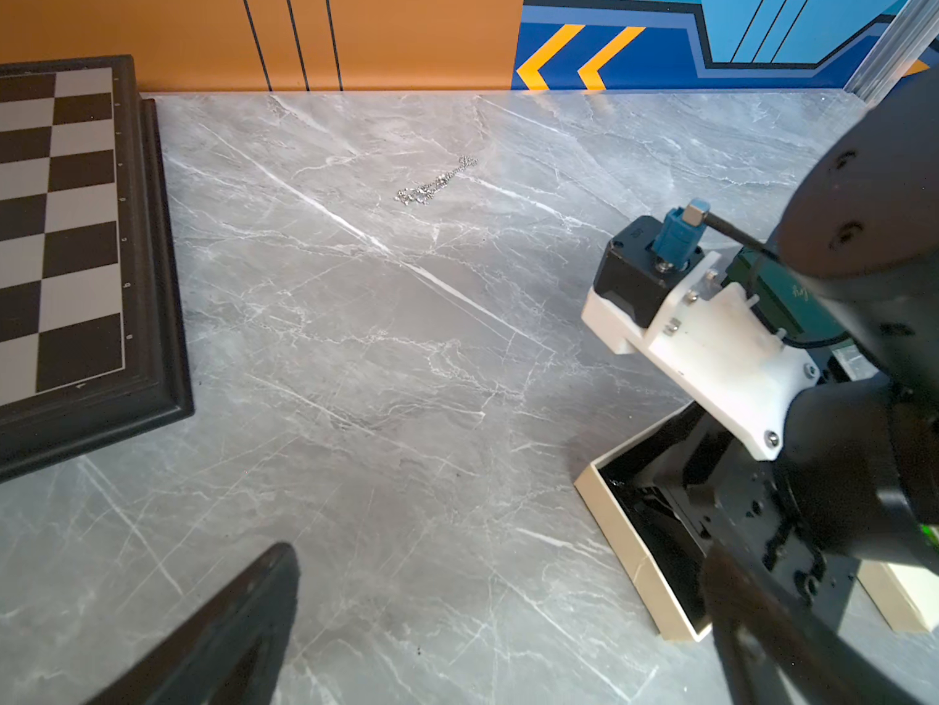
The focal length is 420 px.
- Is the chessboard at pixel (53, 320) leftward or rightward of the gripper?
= left
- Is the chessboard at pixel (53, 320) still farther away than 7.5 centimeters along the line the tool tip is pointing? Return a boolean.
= true
